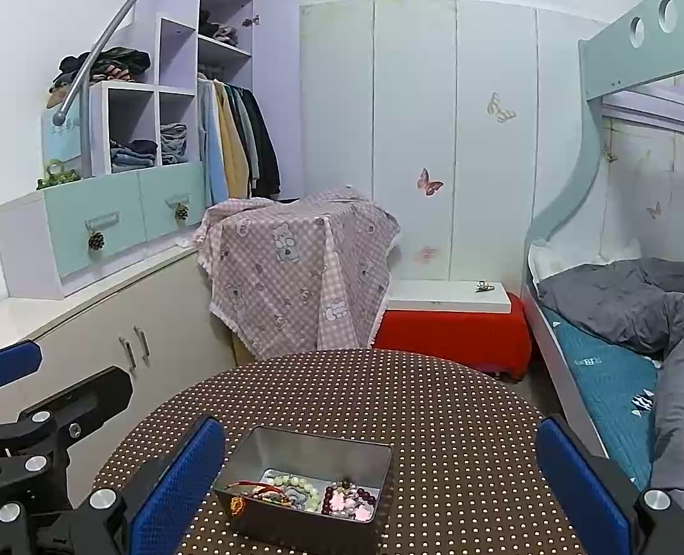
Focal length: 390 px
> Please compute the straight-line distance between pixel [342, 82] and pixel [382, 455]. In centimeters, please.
Roughly 180 centimeters in a straight line.
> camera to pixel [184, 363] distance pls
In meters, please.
Around 1.20 meters.
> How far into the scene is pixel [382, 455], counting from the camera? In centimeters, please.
About 33 centimeters.
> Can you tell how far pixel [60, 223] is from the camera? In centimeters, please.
It's roughly 82 centimeters from the lens.
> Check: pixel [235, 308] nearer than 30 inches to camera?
No.
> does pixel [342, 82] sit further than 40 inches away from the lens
Yes.
